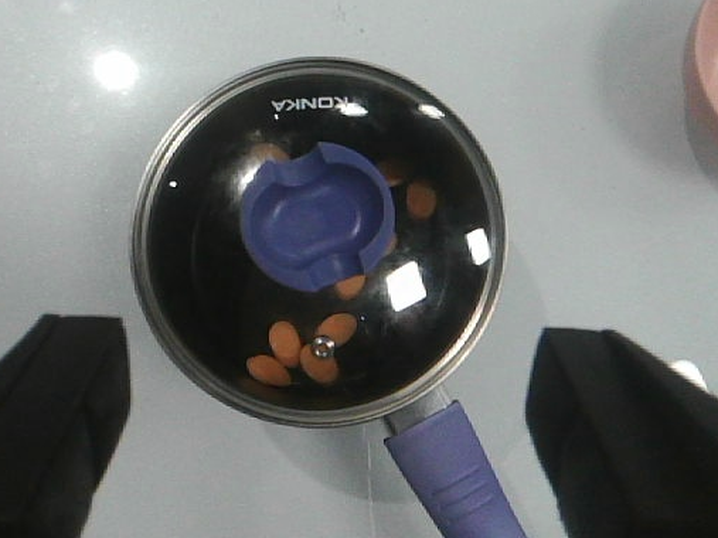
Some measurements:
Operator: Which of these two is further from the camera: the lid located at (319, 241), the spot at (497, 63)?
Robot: the spot at (497, 63)
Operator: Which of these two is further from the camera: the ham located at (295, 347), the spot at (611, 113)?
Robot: the spot at (611, 113)
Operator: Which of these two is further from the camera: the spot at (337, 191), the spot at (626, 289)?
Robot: the spot at (626, 289)
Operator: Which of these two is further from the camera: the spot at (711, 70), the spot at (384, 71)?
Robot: the spot at (711, 70)
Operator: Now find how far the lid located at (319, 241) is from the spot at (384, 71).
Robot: 103mm
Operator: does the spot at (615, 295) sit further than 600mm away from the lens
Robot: nope
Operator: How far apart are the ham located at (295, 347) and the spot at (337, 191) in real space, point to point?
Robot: 76mm
